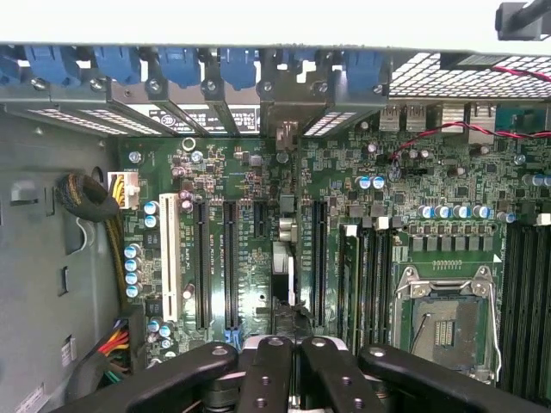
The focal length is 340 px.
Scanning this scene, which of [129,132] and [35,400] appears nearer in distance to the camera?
[35,400]

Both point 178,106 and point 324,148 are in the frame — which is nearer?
point 178,106

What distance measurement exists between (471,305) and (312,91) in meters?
0.214

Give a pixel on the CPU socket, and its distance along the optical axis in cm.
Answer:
[448, 319], 24.9 cm

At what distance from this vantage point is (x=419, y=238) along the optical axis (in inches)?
9.43

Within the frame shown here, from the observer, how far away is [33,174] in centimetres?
15.4

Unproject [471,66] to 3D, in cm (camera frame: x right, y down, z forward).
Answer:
(6.2, -4.5, 10.6)

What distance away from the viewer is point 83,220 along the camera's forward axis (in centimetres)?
18.8

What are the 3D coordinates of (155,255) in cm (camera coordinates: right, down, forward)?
(-8.4, 3.1, 23.7)

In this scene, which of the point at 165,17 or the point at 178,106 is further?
the point at 178,106

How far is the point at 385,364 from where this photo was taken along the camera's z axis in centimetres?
9.5

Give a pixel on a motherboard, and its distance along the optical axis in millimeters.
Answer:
[250,172], 235 millimeters

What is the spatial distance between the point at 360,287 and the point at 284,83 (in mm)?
169

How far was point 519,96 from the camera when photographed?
19.6 cm

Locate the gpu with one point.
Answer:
[286,275]

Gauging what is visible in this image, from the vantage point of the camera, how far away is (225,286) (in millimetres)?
240

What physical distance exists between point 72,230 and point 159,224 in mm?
56

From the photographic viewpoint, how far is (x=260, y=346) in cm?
10.6

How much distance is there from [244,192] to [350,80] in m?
0.132

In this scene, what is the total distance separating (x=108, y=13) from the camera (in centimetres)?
8.1
